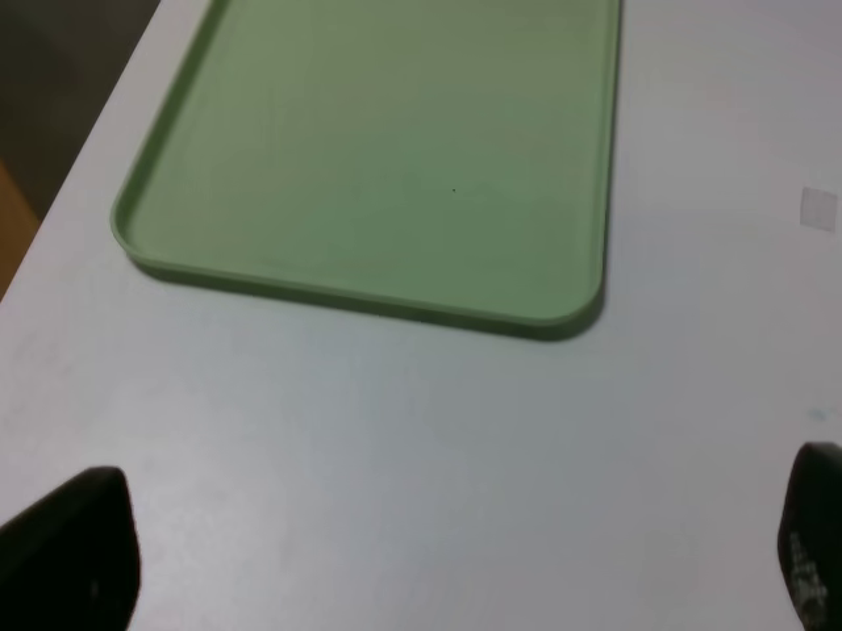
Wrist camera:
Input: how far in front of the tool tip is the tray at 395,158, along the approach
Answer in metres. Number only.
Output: 0.351
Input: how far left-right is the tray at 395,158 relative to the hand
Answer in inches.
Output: left: 0.8
